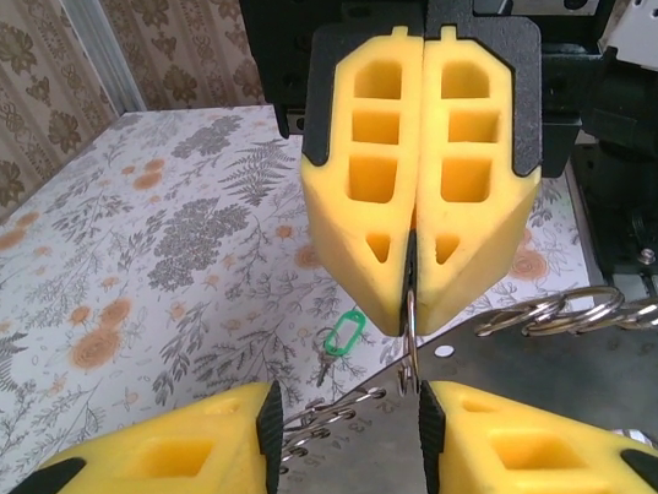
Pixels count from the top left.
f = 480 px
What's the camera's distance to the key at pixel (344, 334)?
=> Roughly 16.1 inches
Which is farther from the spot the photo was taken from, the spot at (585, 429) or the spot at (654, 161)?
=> The spot at (654, 161)
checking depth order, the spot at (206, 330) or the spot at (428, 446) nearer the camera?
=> The spot at (428, 446)
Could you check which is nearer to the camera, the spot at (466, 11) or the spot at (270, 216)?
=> The spot at (466, 11)
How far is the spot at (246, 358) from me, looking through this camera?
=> Roughly 16.1 inches
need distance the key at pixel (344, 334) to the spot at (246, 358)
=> Roughly 3.4 inches
